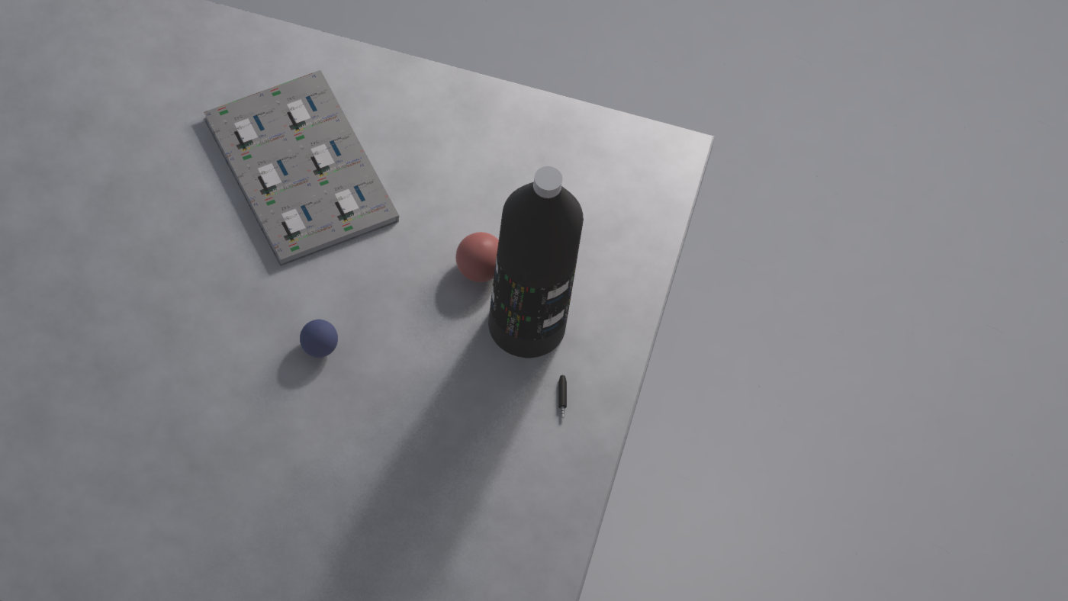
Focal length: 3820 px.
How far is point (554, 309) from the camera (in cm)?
421.4
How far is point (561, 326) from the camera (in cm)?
427.0
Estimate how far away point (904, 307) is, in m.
5.210
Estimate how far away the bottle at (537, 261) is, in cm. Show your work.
Real span ≈ 8.6 cm
Opposite edges: (497, 255), (575, 268)
Span in pixels = √((575 − 497)² + (268 − 255)²) = 79 px
Depth = focal length × real span / span in pixels = 3820 × 8.6 / 79 = 415.8 cm
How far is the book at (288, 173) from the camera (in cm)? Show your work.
Real span ≈ 15.0 cm
Opposite edges: (244, 196), (356, 138)
Span in pixels = √((356 − 244)² + (196 − 138)²) = 126 px
Depth = focal length × real span / span in pixels = 3820 × 15.0 / 126 = 454.8 cm
